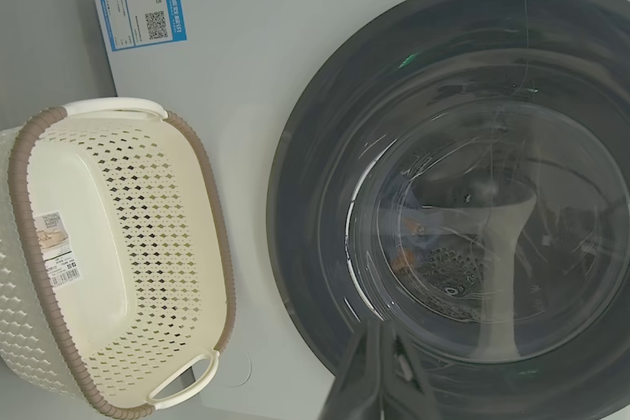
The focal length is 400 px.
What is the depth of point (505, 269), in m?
0.432
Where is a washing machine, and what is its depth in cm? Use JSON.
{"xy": [511, 147], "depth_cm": 38.6}
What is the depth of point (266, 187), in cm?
43.2
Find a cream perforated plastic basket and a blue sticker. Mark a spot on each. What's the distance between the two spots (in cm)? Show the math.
Cream perforated plastic basket: at (88, 181), depth ≈ 42.5 cm
Blue sticker: at (142, 10), depth ≈ 37.7 cm
Gap in the image plane ≈ 18.0 cm
Depth gap = 42.5 - 37.7 = 4.8 cm
Straight-line distance = √(gap in the image plane² + depth gap²) = √(18.0² + 4.8²) = 18.6 cm
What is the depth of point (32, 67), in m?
0.364
